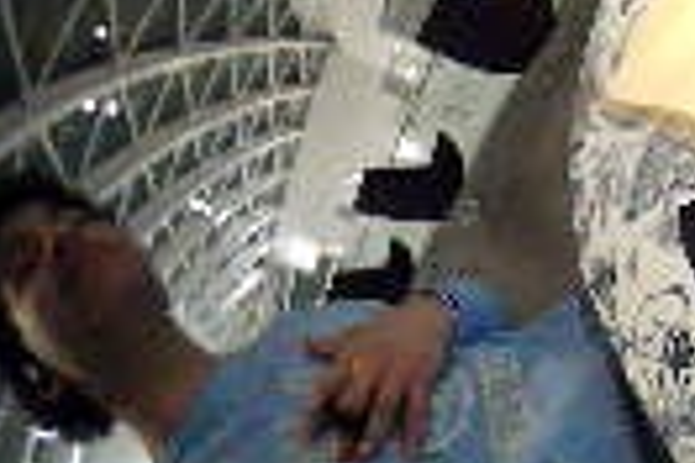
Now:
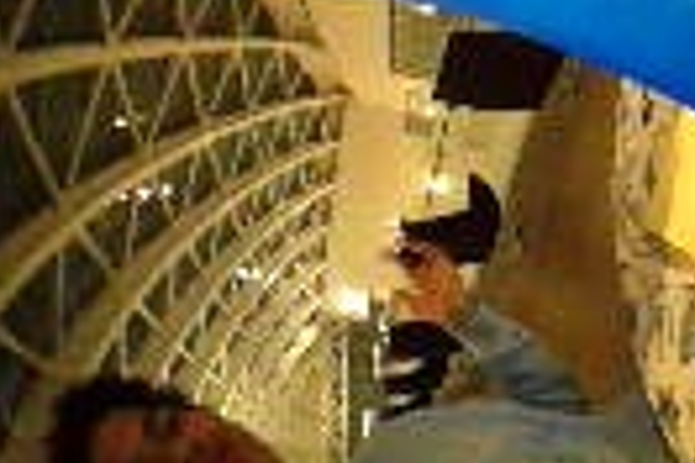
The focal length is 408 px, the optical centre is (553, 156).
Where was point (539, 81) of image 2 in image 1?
[526, 48]
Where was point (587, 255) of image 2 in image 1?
[542, 228]
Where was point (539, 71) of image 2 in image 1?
[528, 36]
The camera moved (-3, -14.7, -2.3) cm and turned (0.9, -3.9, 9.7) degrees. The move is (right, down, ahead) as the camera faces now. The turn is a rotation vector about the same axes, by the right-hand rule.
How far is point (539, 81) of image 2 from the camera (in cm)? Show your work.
In image 1: (526, 48)
Lens distortion: small
Without the rotation = (526, 48) rotated by (-0.9, 3.9, -9.7) degrees = (537, 59)
Shift in y = 59 - 81 = -22 px
Pixels from centre = 59 - 156 = -97 px
Depth = (focal length * move down - pixels from centre * move ahead) / shift = (408 * (-14.7) - (-97) * (-2.3)) / (-22) = (-5997.6 - 223.1) / (-22) = -6220.7 / (-22) = 282.8 cm
